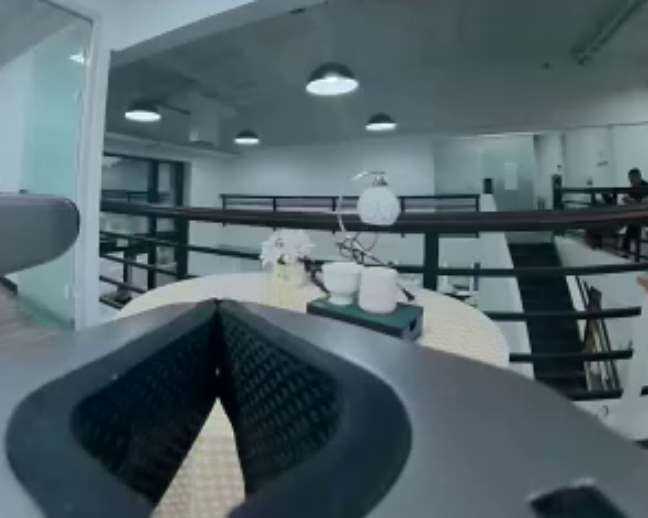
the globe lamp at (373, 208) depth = 1068 mm.
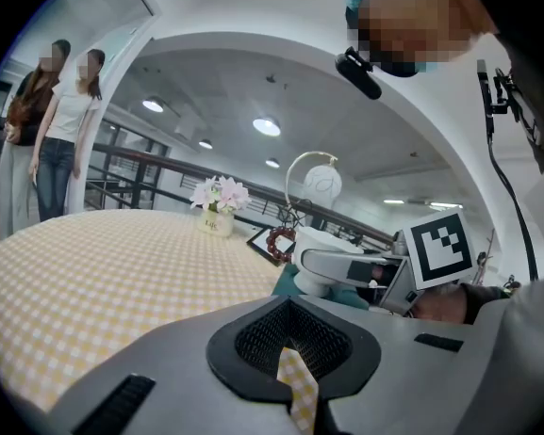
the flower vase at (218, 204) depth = 380 mm.
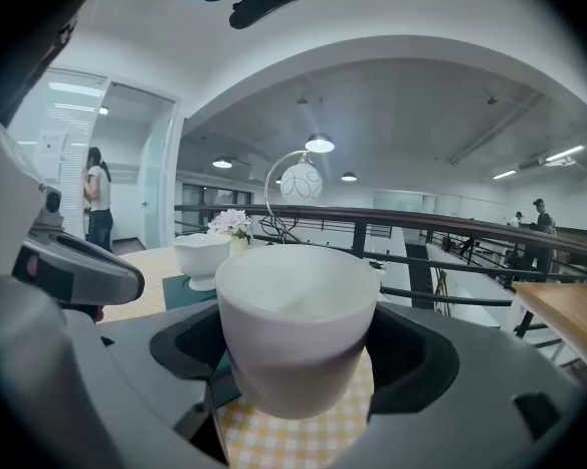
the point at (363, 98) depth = 1989 mm.
